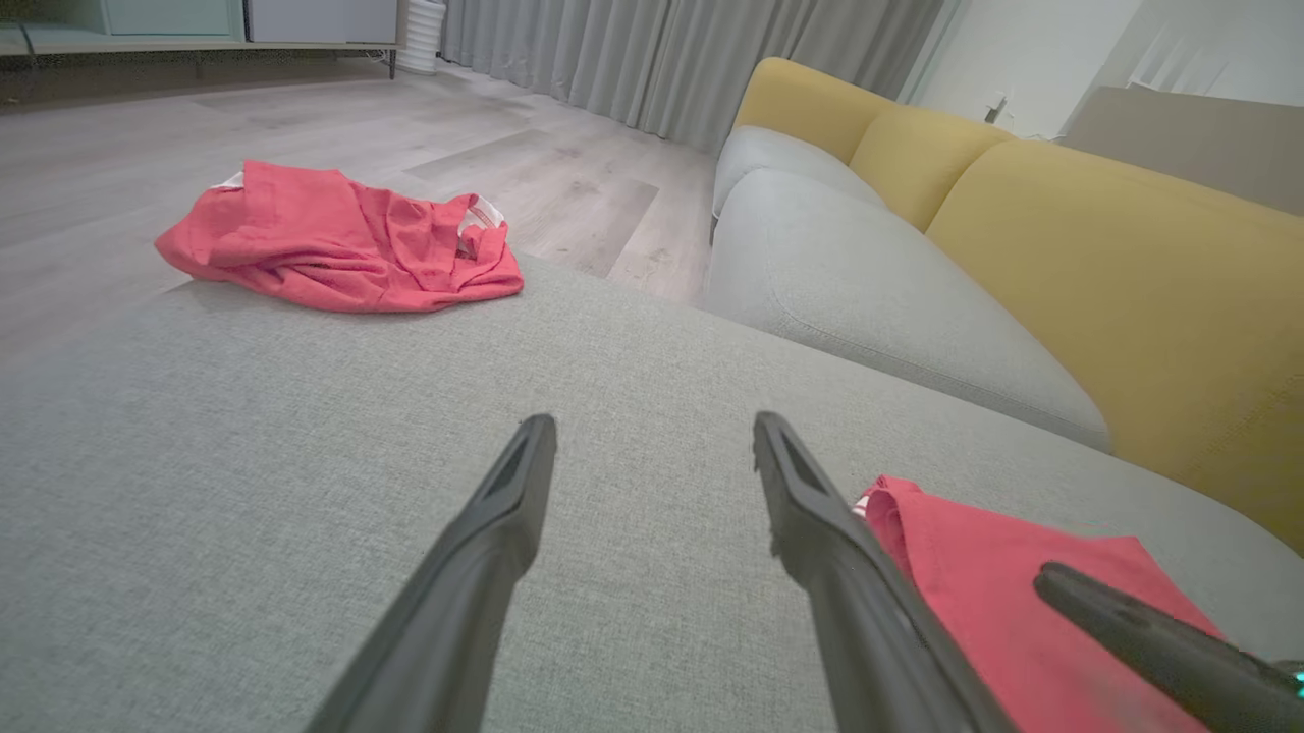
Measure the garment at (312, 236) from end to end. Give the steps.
Real size ≈ 22.7 cm
Edges: (187, 216), (519, 271)
Apparent size = √((519 − 187)² + (271 − 216)²) = 337 px
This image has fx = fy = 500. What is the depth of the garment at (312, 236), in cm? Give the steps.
Distance = focal length × real size / apparent size = 500 × 22.7 / 337 = 33.7 cm
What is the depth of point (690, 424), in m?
0.312
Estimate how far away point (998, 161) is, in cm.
129.9
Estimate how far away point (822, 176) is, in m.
1.619
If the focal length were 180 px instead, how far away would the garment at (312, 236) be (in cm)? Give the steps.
Distance = focal length × real size / apparent size = 180 × 22.7 / 337 = 12.1 cm
